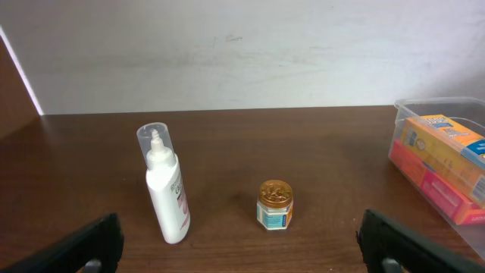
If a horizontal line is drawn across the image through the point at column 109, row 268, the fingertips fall above it.
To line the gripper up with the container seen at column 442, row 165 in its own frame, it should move 251 millimetres to the right and 95 millimetres down.
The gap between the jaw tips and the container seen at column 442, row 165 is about 328 millimetres.
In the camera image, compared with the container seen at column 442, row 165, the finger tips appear lower.
